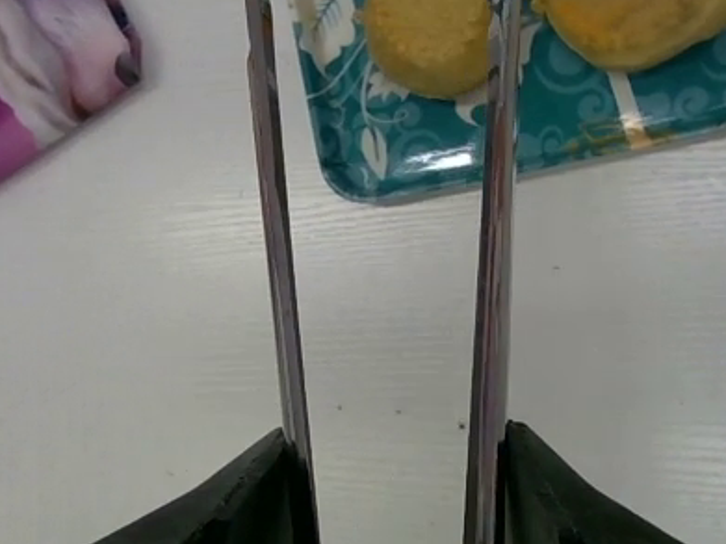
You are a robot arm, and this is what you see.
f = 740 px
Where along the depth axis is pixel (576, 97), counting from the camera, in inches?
About 12.9 in.
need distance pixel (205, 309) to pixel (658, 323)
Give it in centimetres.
Roughly 23.1 cm in a straight line.
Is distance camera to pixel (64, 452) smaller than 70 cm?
yep
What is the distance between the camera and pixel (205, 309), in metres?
Approximately 0.399 m.
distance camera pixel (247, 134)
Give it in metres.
About 0.387 m.
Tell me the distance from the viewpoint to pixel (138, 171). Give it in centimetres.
The camera is 41.0 cm from pixel (138, 171).
